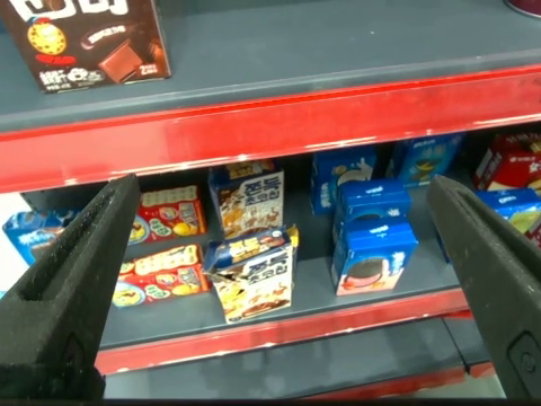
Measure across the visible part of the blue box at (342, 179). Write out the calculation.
True span ≈ 9.8 cm
Endpoints: (311, 184), (371, 176)
Apparent span = sqrt((371 - 311)^2 + (184 - 176)^2) = 61 px
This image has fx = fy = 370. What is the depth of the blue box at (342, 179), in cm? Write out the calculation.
Depth = focal length * true span / apparent span = 370 * 9.8 / 61 = 59.4 cm
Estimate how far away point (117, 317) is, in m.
0.540
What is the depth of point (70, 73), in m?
0.234
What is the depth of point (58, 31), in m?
0.213
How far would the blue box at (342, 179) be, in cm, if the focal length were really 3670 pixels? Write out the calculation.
Depth = focal length * true span / apparent span = 3670 * 9.8 / 61 = 589.6 cm
